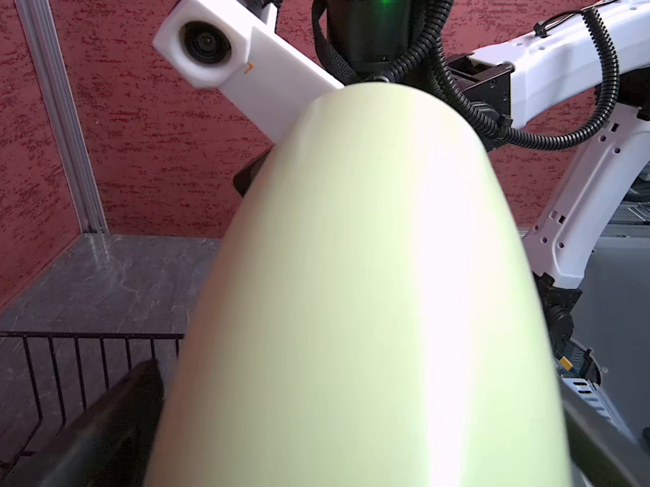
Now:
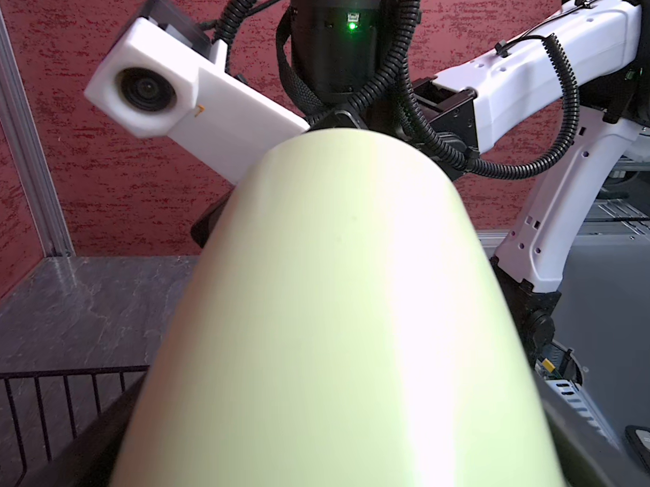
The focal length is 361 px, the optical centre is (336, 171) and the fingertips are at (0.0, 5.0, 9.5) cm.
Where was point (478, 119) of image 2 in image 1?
[514, 94]
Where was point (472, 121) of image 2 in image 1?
[507, 95]
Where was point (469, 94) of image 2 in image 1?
[506, 67]
